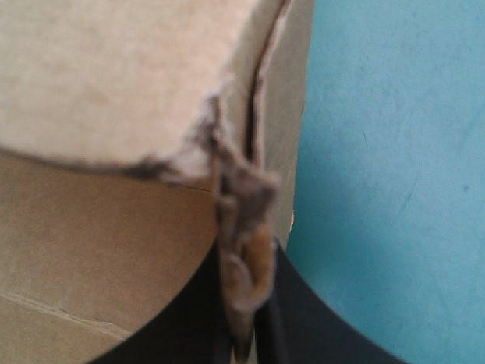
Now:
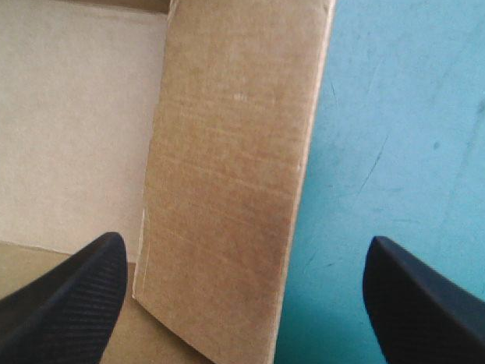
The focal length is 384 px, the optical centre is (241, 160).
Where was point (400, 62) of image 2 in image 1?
[426, 113]
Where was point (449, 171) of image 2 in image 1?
[481, 214]
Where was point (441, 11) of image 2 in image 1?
[464, 70]
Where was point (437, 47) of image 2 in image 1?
[462, 100]
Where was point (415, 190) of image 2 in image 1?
[446, 231]
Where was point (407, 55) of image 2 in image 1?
[433, 107]
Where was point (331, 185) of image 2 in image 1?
[363, 221]
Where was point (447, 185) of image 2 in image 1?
[480, 227]
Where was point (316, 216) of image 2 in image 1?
[349, 249]
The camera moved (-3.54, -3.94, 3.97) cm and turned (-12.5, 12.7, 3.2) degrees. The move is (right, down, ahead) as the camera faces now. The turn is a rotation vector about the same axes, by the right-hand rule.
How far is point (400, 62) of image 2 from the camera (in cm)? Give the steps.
In image 1: (426, 113)
Lens distortion: small
With the camera's turn undone = (426, 113) rotated by (12.5, -12.7, -3.2) degrees = (331, 23)
Shift in x = 331 − 400 = -69 px
Pixels from centre = 331 − 241 = 90 px
Depth = (focal length × move right − pixels from centre × move ahead) ÷ shift = (384 × (-3.54) − 90 × 3.97) ÷ (-69) = (-1359.36 − 357.3) ÷ (-69) = -1716.66 ÷ (-69) = 24.9 cm
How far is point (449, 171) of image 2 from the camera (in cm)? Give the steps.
In image 1: (481, 214)
Lens distortion: small
With the camera's turn undone = (481, 214) rotated by (12.5, -12.7, -3.2) degrees = (375, 118)
Shift in x = 375 − 449 = -74 px
Pixels from centre = 375 − 241 = 134 px
Depth = (focal length × move right − pixels from centre × move ahead) ÷ shift = (384 × (-3.54) − 134 × 3.97) ÷ (-74) = (-1359.36 − 531.98) ÷ (-74) = -1891.34 ÷ (-74) = 25.6 cm
